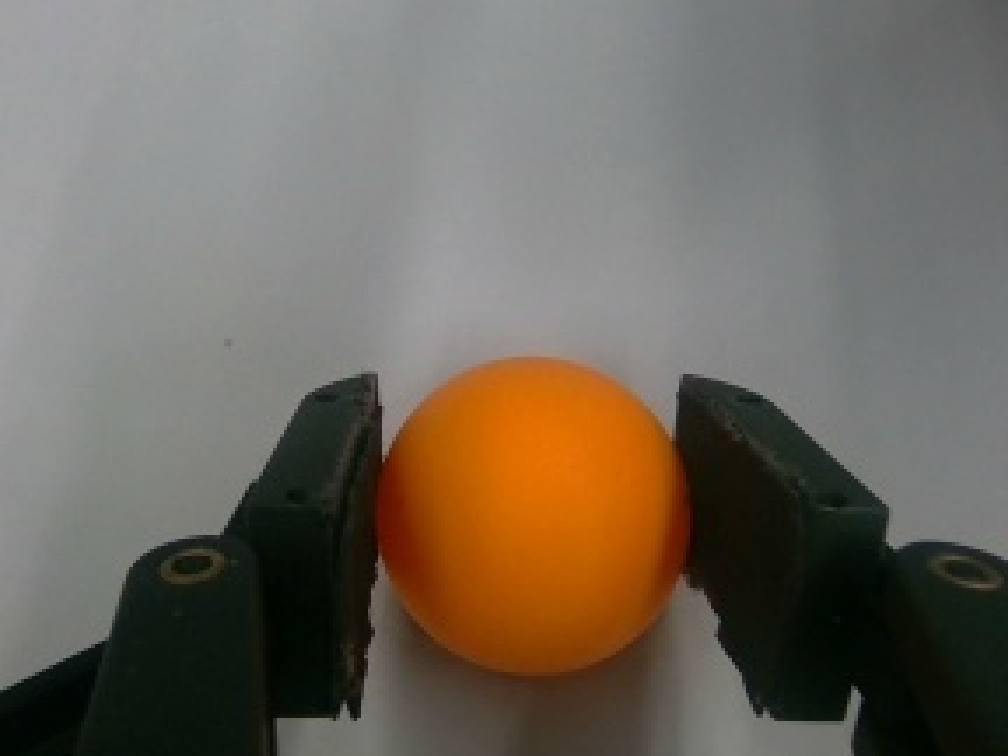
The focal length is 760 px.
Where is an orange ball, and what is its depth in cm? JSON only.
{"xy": [530, 519], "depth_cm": 7.2}
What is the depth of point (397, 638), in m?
0.12
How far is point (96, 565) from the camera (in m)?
0.12
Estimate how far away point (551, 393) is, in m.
0.08
